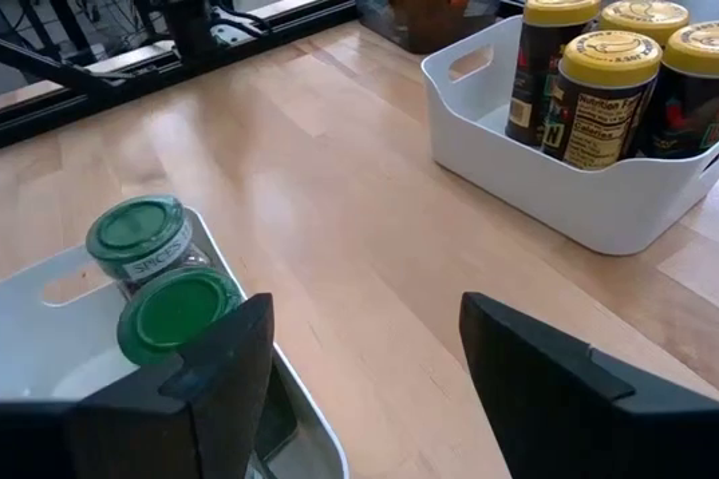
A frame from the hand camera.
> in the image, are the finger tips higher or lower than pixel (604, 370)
higher
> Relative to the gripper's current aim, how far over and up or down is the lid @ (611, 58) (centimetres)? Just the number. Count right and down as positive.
(14.1, -6.6)
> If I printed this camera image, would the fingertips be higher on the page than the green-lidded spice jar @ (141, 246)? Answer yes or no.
no
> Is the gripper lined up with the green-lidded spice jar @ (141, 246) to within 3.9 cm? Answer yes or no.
no
